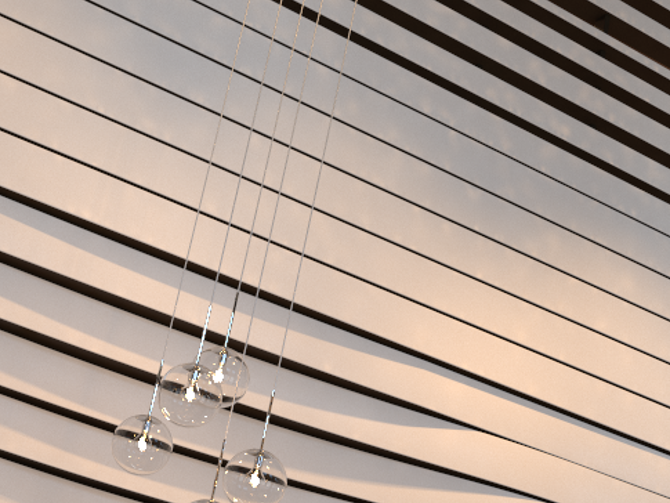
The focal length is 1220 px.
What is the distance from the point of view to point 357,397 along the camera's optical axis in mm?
4288

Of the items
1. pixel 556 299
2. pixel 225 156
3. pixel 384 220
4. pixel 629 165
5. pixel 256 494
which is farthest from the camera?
pixel 629 165

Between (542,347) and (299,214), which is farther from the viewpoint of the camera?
(542,347)

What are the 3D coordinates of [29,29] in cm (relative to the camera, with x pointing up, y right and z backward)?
(69, -96, -389)

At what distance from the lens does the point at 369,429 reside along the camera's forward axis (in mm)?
4273

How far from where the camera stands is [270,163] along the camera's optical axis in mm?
4230

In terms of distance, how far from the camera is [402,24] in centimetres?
481

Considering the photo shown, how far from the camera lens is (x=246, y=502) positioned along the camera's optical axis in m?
3.06

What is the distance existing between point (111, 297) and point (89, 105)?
61cm

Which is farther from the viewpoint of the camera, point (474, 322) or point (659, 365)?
point (659, 365)

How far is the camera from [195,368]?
3.09 metres

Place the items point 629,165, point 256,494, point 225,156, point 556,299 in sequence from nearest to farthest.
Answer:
point 256,494
point 225,156
point 556,299
point 629,165

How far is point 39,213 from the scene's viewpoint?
379 cm

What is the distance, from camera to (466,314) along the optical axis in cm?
451

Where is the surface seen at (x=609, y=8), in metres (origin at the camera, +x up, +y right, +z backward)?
(1.02, 1.16, -5.41)

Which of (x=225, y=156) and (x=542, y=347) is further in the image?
(x=542, y=347)

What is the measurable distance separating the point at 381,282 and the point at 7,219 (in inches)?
52.7

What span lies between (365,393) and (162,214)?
3.23ft

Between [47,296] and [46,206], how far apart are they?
280mm

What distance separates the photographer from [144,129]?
4.01 m

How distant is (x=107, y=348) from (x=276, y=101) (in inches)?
42.2

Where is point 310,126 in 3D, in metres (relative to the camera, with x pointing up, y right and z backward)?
(0.43, -0.09, -4.36)

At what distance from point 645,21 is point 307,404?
2.46 m
